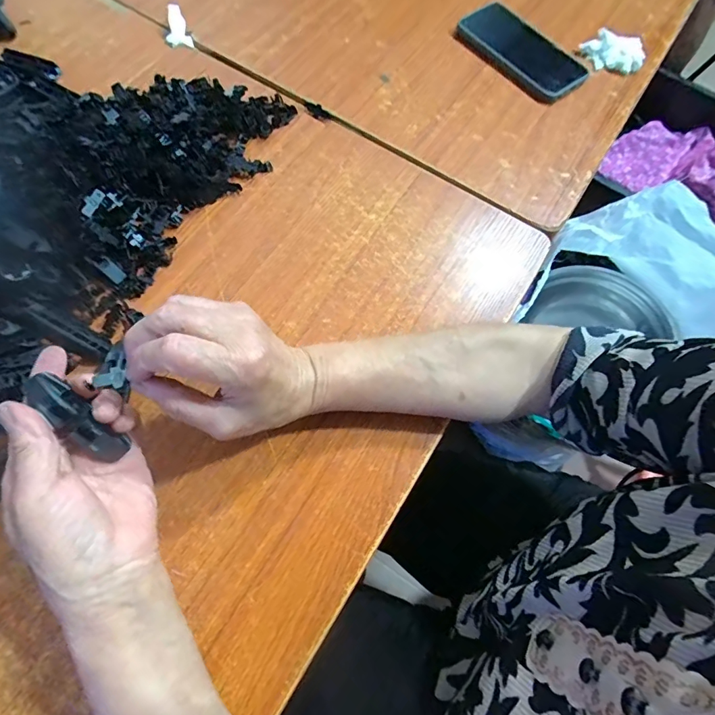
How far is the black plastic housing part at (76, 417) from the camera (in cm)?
26.9
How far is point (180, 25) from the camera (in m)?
0.511
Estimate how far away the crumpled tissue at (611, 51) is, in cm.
53.6
